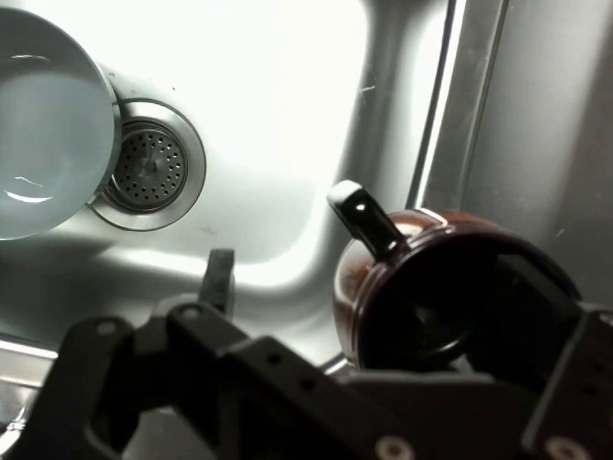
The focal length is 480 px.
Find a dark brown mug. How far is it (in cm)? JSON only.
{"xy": [421, 253], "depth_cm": 19.0}
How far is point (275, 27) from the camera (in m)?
0.420
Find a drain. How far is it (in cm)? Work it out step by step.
Location: (156, 184)
Opposite edges: (136, 229), (172, 109)
Size in the image = √((172 − 136)² + (229 − 109)²) = 125 px
True size ≈ 11.3 cm
Distance from the camera = focal length × true size ÷ size in the image = 480 × 11.3 ÷ 125 = 43.4 cm
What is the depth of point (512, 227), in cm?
29.8
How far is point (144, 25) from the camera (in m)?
0.424
